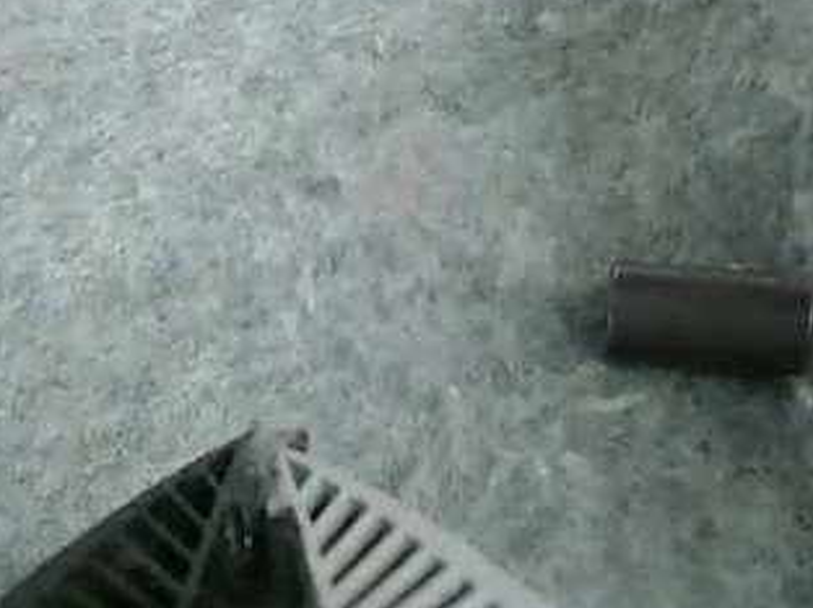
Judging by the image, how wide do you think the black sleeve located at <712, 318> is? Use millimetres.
roughly 19 mm
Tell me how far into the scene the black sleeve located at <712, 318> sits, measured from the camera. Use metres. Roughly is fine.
roughly 0.21 m
